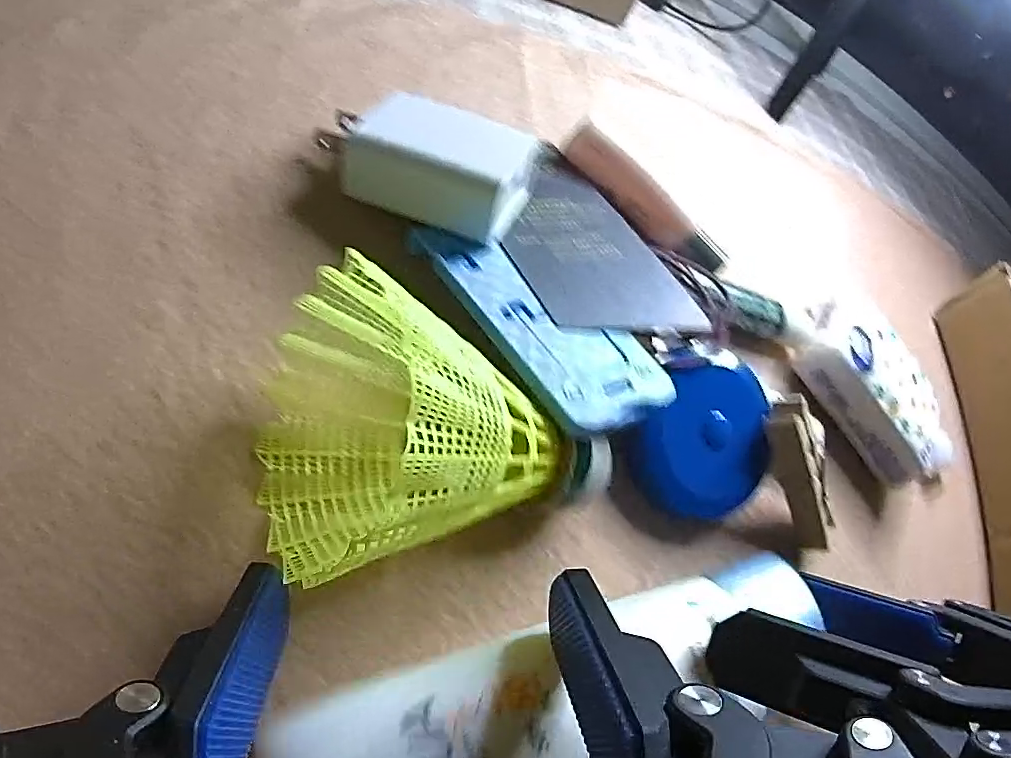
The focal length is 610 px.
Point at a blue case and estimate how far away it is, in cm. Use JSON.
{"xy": [595, 381], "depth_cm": 14.1}
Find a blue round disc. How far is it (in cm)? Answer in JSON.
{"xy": [701, 453], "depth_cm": 15.8}
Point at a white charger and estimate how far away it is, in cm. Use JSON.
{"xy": [440, 165], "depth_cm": 14.5}
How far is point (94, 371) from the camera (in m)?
0.130
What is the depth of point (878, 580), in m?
0.186
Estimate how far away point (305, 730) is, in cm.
10.2
